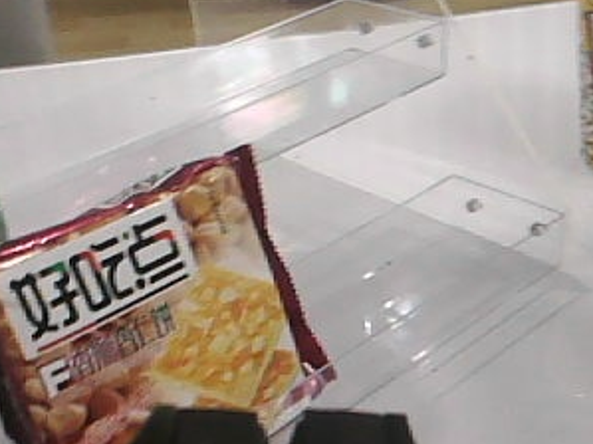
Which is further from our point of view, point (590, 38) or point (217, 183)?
point (590, 38)

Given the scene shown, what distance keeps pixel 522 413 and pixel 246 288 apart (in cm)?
14.1

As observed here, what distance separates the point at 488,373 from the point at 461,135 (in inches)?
10.74

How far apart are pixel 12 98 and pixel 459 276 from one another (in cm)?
47.5

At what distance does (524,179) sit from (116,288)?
349 mm

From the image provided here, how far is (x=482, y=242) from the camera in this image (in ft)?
1.892

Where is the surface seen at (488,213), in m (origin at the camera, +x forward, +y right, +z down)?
(0.604, 0.119, -0.005)

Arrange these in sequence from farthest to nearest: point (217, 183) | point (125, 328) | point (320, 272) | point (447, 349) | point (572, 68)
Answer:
point (572, 68), point (320, 272), point (447, 349), point (217, 183), point (125, 328)

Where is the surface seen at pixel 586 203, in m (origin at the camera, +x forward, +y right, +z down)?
(0.605, 0.178, -0.011)

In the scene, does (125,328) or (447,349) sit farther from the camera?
(447,349)

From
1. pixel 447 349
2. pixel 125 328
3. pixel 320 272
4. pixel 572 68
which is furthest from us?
pixel 572 68

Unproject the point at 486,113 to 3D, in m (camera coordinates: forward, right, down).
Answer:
(0.736, 0.143, -0.081)

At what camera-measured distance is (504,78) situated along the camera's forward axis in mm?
791

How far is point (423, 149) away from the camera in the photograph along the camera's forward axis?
69.3 centimetres

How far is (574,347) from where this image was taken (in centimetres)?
48.2

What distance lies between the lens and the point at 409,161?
68.0cm

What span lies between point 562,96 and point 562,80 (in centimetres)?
3.1

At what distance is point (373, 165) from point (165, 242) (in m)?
0.313

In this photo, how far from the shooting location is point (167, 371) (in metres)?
0.389

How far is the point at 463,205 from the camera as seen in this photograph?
2.028ft

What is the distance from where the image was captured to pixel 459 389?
1.517 feet

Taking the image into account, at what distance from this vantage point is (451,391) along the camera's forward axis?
1.514 ft
